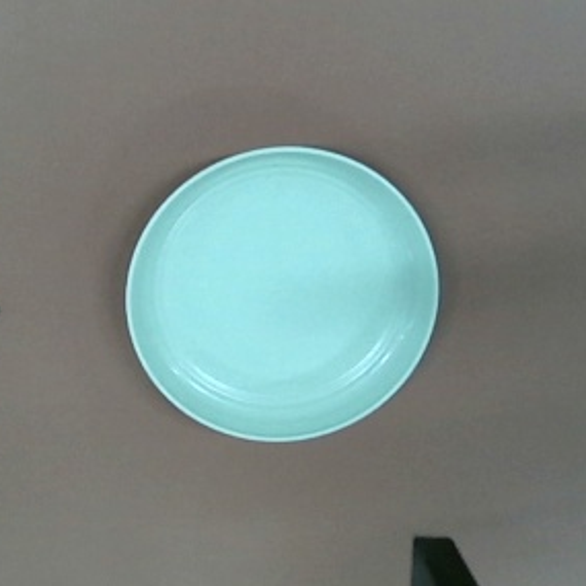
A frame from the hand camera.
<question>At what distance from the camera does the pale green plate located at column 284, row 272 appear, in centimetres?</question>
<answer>It's roughly 52.1 cm from the lens.</answer>
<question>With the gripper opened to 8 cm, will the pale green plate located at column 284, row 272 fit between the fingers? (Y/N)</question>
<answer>N</answer>
